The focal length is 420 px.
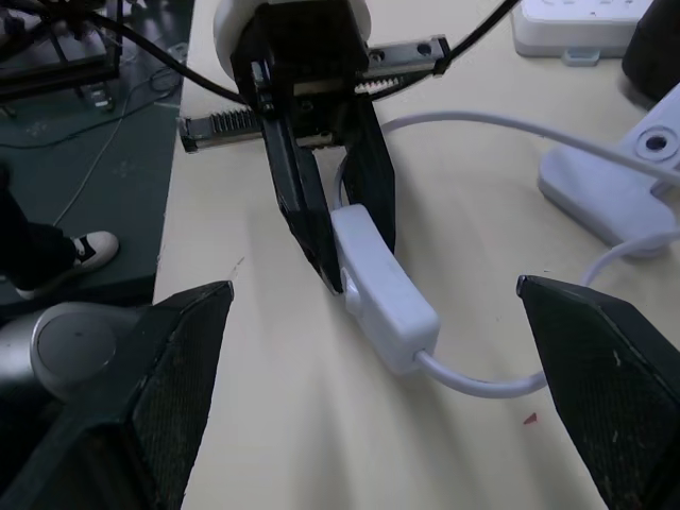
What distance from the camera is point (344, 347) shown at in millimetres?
193

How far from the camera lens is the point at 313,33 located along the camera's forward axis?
14.5cm

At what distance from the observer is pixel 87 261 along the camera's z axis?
1.04 metres

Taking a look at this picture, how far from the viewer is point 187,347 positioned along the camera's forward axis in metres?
0.07

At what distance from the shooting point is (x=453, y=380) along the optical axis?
4.56 inches

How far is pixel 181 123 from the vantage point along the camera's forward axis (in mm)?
182

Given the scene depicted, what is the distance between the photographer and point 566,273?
0.21 meters

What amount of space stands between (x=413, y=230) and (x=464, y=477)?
0.392 feet

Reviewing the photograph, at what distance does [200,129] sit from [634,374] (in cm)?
17.5

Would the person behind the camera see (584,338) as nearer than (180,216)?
Yes

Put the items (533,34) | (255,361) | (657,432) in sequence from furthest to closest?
(533,34)
(255,361)
(657,432)

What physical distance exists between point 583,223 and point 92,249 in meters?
1.10

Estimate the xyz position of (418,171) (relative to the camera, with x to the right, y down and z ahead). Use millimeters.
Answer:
(49, -49, 248)

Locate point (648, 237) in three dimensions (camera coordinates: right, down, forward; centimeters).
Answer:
(15.0, -0.8, 19.8)

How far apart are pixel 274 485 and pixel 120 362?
0.12 meters

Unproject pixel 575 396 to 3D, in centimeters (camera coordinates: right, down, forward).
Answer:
(4.6, 2.7, 7.9)

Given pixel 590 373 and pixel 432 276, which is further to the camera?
pixel 432 276

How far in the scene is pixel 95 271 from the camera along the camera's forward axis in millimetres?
1062

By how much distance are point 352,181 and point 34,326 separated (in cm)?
29.1

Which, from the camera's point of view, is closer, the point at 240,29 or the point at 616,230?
the point at 240,29

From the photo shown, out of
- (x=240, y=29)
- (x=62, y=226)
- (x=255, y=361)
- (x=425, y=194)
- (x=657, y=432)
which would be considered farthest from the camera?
(x=62, y=226)

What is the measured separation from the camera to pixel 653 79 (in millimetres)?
265

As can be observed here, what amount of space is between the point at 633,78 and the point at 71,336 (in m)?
0.45
